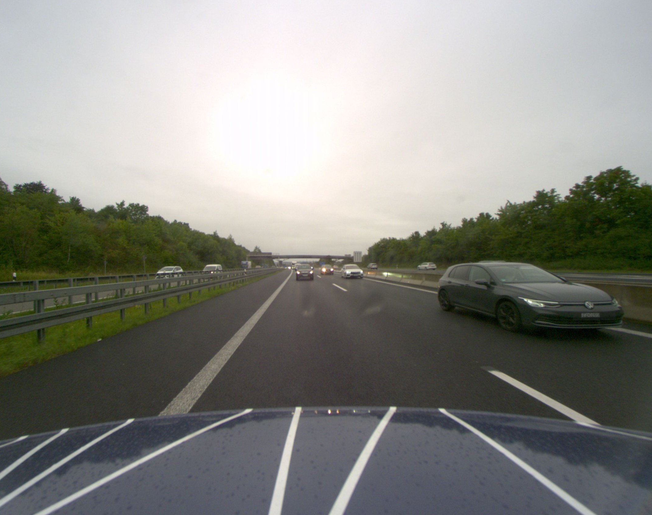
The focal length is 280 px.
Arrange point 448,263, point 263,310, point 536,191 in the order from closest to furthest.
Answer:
point 263,310, point 536,191, point 448,263

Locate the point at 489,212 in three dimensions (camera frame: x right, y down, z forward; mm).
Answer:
(32881, -9093, 61311)

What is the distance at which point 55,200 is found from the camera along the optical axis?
46000 millimetres

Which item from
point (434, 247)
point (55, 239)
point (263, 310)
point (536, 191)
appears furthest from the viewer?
point (434, 247)

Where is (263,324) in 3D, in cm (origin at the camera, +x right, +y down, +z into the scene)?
(-183, 192, 779)

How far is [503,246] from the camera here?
167 feet

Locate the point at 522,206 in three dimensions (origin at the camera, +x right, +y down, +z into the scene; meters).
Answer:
(32.31, -8.35, 50.68)

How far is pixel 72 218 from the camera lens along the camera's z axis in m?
39.9

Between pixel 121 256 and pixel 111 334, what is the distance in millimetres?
53065

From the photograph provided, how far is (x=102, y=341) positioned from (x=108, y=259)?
175ft

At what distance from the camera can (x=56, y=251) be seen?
134 ft

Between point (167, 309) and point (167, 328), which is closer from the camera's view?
point (167, 328)

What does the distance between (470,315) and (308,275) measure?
21.4 metres

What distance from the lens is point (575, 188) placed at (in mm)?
42120

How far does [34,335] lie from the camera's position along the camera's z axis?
4.60m

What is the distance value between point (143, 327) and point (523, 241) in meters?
54.0

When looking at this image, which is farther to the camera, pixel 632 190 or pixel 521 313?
pixel 632 190

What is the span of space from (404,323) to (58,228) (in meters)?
55.2

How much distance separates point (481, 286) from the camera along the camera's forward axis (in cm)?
734

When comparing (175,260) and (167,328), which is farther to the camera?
(175,260)

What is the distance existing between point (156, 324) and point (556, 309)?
33.0ft

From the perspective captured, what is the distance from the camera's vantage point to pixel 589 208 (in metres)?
43.6

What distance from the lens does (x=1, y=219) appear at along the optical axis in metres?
36.7
